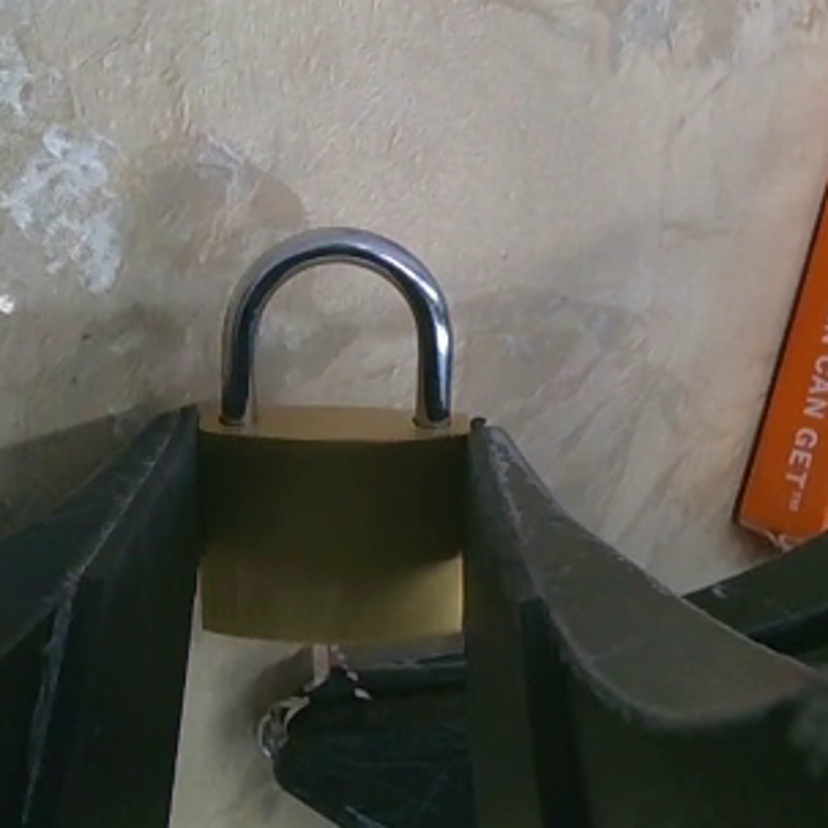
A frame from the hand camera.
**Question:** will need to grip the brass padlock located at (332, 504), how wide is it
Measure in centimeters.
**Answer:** Best guess: 3.4 centimeters.

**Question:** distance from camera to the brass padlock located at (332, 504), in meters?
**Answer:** 0.136 meters from the camera.

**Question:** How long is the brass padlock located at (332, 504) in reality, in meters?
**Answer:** Best guess, 0.055 meters.

